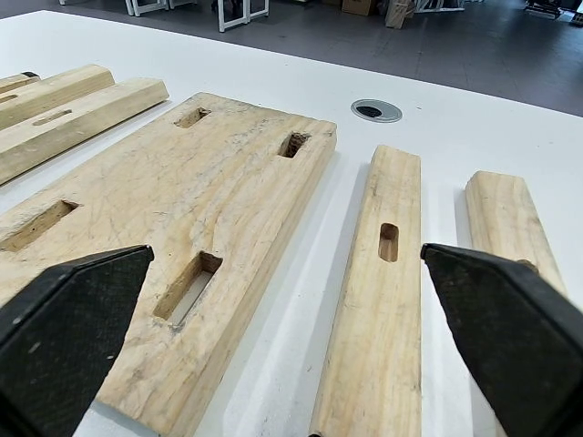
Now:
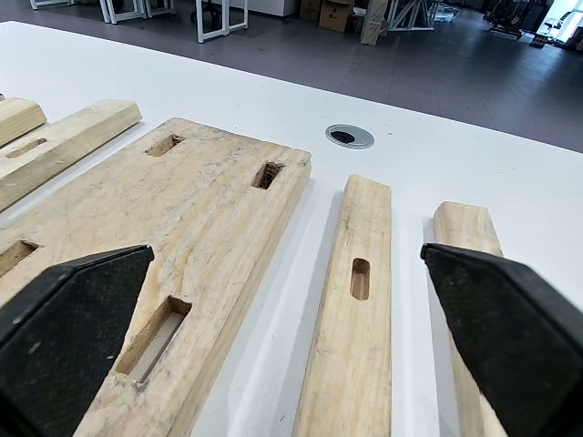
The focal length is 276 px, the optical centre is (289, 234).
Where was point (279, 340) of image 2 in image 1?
[305, 300]
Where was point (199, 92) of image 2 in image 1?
[224, 71]
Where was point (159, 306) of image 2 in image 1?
[192, 259]
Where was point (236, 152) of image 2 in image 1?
[261, 123]
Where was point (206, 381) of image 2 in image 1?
[237, 330]
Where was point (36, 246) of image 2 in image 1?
[76, 205]
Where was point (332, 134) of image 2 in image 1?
[358, 109]
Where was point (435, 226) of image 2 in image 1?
[467, 195]
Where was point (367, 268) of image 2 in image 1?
[395, 232]
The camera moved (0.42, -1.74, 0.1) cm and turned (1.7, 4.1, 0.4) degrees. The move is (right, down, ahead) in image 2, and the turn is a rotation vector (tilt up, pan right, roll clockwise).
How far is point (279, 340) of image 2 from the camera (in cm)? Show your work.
In image 1: (305, 300)
Lens distortion: small
Corrected for the turn = (305, 300) rotated by (-1.7, -4.1, -0.4) degrees = (286, 309)
Shift in y = 309 − 340 = -31 px
Pixels from centre = 309 − 234 = 75 px
Depth = (focal length × move down − pixels from centre × move ahead) ÷ shift = (276 × (-1.74) − 75 × 0.1) ÷ (-31) = (-480.24 − 7.5) ÷ (-31) = -487.74 ÷ (-31) = 15.7 cm
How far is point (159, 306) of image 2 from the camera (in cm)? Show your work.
In image 1: (192, 259)
Lens distortion: small
Corrected for the turn = (192, 259) rotated by (-1.7, -4.1, -0.4) degrees = (169, 269)
Shift in y = 269 − 306 = -37 px
Pixels from centre = 269 − 234 = 35 px
Depth = (focal length × move down − pixels from centre × move ahead) ÷ shift = (276 × (-1.74) − 35 × 0.1) ÷ (-37) = (-480.24 − 3.5) ÷ (-37) = -483.74 ÷ (-37) = 13.1 cm
